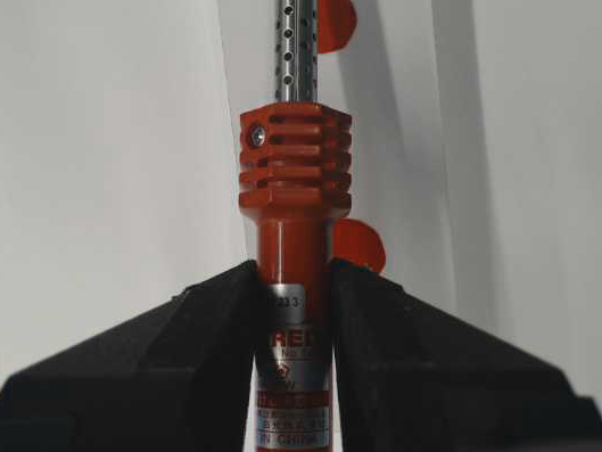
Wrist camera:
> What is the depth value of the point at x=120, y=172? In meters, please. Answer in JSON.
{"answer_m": 0.213}
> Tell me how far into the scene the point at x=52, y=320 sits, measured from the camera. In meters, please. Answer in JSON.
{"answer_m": 0.220}
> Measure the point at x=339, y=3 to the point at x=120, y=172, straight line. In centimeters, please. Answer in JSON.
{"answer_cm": 7.9}
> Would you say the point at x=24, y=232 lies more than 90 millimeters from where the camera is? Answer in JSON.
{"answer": true}
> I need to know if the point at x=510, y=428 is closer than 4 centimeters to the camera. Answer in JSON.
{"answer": false}
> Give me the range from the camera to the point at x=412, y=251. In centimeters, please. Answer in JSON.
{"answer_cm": 19.1}
